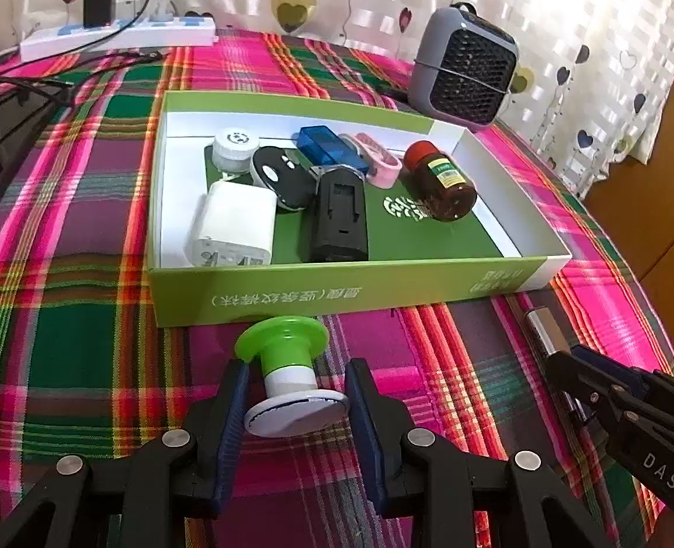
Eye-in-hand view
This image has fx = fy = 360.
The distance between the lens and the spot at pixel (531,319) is 192 millimetres.
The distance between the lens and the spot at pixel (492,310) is 196 millimetres.
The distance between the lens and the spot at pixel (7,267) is 115 millimetres.
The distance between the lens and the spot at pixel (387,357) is 154 millimetres.
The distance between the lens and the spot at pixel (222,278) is 114 millimetres.
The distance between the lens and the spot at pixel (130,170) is 177 millimetres.
